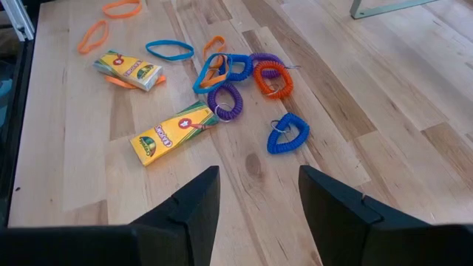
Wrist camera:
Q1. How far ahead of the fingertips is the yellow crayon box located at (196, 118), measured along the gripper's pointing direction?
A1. 172 mm

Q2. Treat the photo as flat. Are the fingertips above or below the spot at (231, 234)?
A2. Above

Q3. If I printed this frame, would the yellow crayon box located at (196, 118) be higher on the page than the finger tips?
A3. Yes

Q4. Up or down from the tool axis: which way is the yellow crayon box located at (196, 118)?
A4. Down

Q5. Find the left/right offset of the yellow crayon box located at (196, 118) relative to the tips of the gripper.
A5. Left 65 mm

